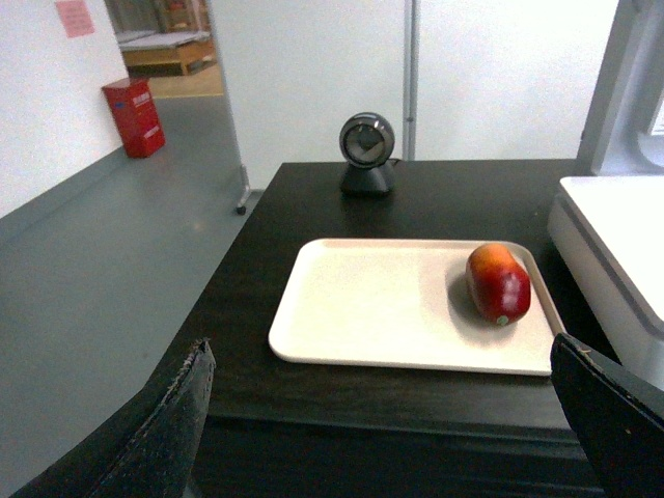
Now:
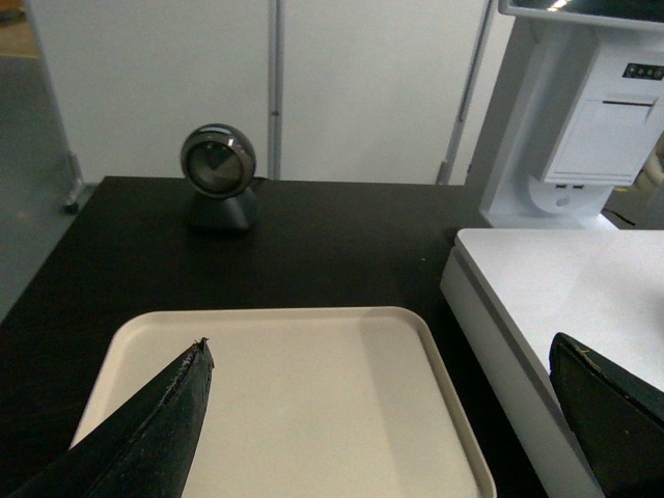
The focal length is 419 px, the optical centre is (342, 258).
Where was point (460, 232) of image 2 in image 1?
[562, 180]
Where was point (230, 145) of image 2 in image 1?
[376, 127]
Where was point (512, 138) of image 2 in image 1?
[618, 100]
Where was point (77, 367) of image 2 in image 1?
[276, 269]
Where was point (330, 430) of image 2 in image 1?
[446, 313]
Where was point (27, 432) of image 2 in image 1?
[253, 298]
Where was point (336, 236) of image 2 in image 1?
[459, 197]
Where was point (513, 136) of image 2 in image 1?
[619, 98]
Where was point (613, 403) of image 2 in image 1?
on the gripper
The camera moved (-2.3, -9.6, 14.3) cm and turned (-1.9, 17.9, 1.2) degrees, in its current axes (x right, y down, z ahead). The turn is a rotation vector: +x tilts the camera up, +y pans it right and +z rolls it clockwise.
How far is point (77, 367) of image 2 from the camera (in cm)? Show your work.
In image 1: (276, 269)
Lens distortion: small
With the camera's turn undone = (276, 269) rotated by (1.9, -17.9, -1.2) degrees = (130, 258)
Disparity in y = 258 - 367 = -109 px
Pixels from centre = 258 - 258 = 0 px
Depth = (focal length * move down - pixels from centre * move ahead) / disparity = (419 * (-9.6) - 0 * 14.3) / (-109) = (-4022.4 - 0) / (-109) = -4022.4 / (-109) = 36.9 cm
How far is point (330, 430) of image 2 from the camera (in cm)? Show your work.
In image 1: (446, 313)
Lens distortion: small
With the camera's turn undone = (446, 313) rotated by (1.9, -17.9, -1.2) degrees = (314, 297)
Disparity in y = 297 - 430 = -133 px
Pixels from centre = 297 - 258 = 39 px
Depth = (focal length * move down - pixels from centre * move ahead) / disparity = (419 * (-9.6) - 39 * 14.3) / (-133) = (-4022.4 - 557.7) / (-133) = -4580.1 / (-133) = 34.4 cm
